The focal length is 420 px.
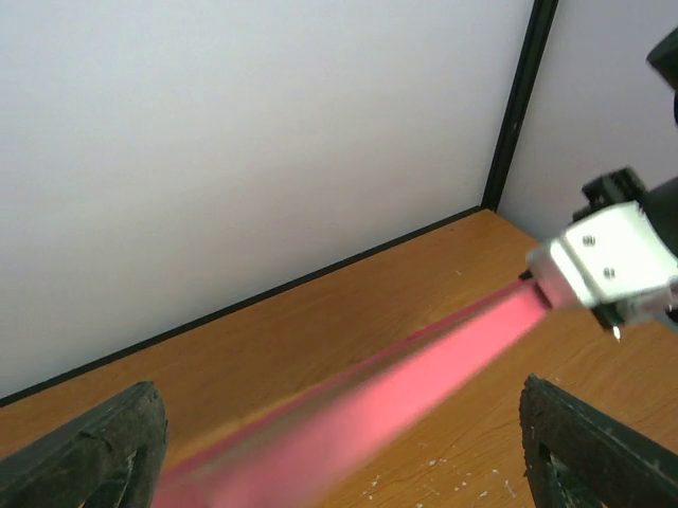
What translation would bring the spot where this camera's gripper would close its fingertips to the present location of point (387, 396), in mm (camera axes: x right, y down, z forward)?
(19, 20, 67)

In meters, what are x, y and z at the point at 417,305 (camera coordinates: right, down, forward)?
(0.148, 0.090, 0.743)

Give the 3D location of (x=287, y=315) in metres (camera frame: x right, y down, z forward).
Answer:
(-0.084, 0.107, 0.732)

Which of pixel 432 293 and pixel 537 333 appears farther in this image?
pixel 432 293

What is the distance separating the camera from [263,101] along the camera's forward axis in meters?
0.576

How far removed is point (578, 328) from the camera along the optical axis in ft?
2.280

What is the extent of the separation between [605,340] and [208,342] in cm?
65.7

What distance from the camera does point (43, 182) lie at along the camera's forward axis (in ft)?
1.608

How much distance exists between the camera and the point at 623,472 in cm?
6.1

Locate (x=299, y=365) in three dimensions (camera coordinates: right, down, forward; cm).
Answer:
(-5.7, 17.4, 65.3)

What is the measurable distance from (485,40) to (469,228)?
14.64 inches

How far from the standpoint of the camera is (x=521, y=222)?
0.957 meters

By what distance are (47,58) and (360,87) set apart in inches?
16.09

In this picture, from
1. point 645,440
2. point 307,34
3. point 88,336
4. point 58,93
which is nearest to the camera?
point 645,440

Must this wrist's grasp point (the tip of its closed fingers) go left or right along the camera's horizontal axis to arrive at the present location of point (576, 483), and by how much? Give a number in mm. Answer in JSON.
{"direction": "right", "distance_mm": 45}

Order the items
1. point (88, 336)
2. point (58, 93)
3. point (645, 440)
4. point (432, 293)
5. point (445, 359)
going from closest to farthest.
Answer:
point (645, 440) < point (445, 359) < point (58, 93) < point (88, 336) < point (432, 293)

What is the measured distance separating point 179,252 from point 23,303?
21.4 cm

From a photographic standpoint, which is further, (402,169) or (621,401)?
(402,169)

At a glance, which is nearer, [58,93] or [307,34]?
[58,93]

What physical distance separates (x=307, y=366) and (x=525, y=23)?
72.4 cm

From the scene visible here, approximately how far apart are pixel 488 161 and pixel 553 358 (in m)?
0.474

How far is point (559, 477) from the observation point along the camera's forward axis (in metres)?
0.081

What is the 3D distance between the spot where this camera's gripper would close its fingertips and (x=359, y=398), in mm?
64

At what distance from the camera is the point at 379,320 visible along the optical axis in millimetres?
719

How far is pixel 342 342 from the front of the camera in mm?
685

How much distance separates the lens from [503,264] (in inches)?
32.28

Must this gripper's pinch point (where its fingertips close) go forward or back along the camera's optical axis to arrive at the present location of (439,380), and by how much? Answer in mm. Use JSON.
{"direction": "forward", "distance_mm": 85}
